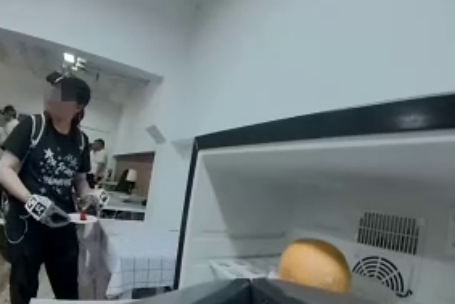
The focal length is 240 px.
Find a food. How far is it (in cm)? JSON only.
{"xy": [309, 261], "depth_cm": 21.2}
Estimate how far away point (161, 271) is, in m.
1.10
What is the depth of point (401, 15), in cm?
67.1
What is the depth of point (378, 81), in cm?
73.0
